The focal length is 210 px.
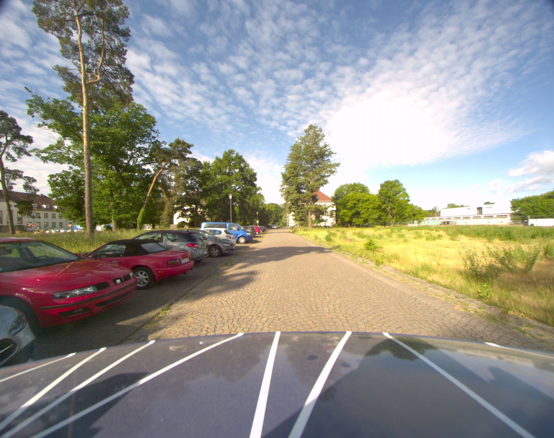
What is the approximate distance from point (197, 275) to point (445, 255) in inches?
447

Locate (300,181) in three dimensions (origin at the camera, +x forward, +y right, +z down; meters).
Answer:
(57.93, 6.66, -10.37)

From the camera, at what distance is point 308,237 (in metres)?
26.0

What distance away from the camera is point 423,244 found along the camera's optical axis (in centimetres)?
1445

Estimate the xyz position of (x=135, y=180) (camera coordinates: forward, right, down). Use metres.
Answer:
(40.01, -26.58, -7.24)

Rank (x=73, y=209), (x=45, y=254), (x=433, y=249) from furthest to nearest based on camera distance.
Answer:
(x=73, y=209), (x=433, y=249), (x=45, y=254)

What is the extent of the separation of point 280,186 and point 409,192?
111 ft

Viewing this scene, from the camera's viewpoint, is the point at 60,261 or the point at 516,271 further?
the point at 516,271

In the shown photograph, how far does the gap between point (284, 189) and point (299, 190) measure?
20.2 ft

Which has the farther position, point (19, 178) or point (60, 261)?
point (19, 178)

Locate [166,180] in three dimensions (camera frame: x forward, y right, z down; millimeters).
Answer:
(43924, -22687, -7870)

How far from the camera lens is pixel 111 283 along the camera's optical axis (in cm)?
377

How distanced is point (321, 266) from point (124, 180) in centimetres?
4776

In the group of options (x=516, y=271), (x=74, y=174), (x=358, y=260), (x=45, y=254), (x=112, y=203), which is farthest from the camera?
(x=74, y=174)

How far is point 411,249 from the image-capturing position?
38.9 ft

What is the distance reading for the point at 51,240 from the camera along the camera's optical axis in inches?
470

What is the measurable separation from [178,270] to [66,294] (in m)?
2.58

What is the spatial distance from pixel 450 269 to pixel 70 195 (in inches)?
3164

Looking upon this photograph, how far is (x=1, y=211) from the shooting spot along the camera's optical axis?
7434cm

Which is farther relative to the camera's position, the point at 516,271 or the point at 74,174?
the point at 74,174

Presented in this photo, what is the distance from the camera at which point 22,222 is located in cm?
8006

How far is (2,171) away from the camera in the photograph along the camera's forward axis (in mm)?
37009

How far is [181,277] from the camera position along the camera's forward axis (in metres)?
5.66
